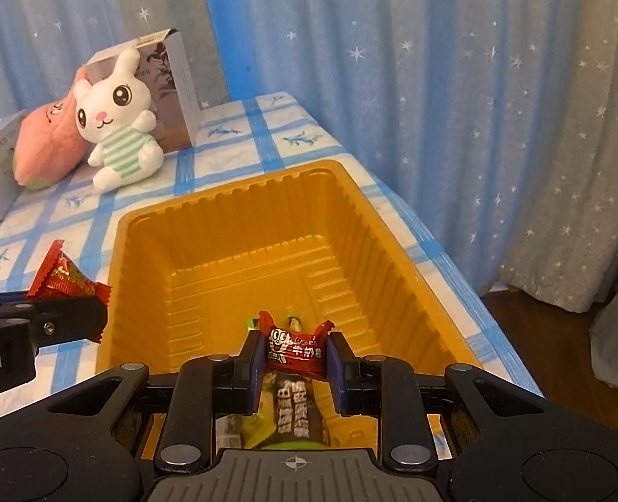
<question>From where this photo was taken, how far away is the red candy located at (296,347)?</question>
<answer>13.7 cm.</answer>
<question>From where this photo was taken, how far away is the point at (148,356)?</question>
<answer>26.6 cm.</answer>
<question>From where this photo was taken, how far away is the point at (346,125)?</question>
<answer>80.8 cm.</answer>
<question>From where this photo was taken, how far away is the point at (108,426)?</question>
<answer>6.1 cm.</answer>
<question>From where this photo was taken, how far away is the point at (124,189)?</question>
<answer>51.5 cm.</answer>
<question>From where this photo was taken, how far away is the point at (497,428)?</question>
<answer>6.2 cm.</answer>
